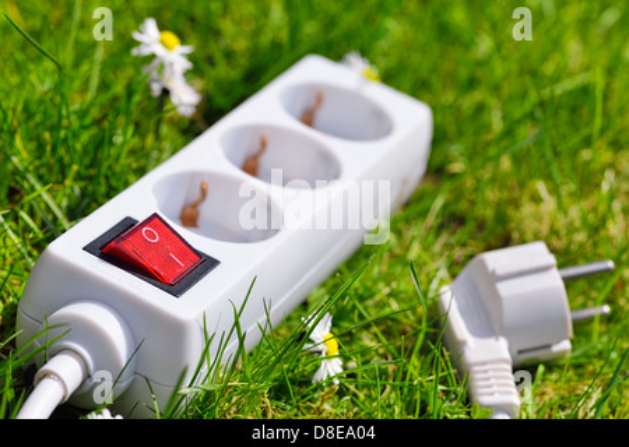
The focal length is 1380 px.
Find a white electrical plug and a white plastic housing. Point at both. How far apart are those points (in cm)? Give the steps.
White electrical plug: at (509, 319), depth: about 41.7 cm
White plastic housing: at (239, 249), depth: about 39.6 cm
Offset in the image plane: about 8.3 cm
Depth offset = 41.7 - 39.6 = 2.1 cm
Straight-line distance = sqrt(offset in the image plane^2 + depth offset^2) = sqrt(8.3^2 + 2.1^2) = 8.6 cm
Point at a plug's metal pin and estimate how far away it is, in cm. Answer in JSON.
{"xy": [586, 270], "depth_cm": 43.7}
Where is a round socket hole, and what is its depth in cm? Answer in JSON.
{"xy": [217, 207], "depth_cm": 42.5}
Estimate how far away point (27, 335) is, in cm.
38.8
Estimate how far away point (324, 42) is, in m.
0.53
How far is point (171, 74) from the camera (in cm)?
45.3
